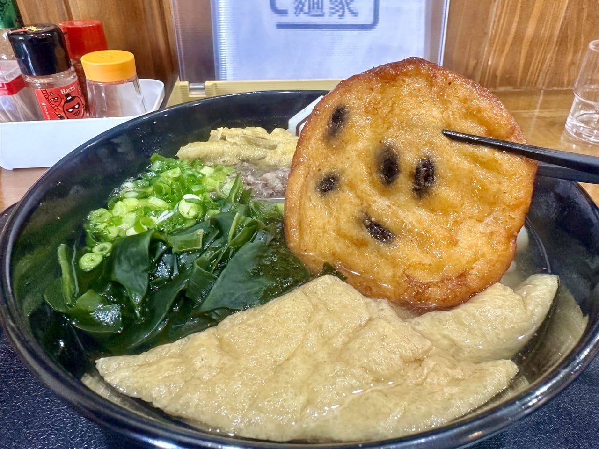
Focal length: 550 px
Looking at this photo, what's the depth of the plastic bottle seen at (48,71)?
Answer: 38.5 centimeters
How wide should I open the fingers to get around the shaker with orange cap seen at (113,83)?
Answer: 5.1 centimeters
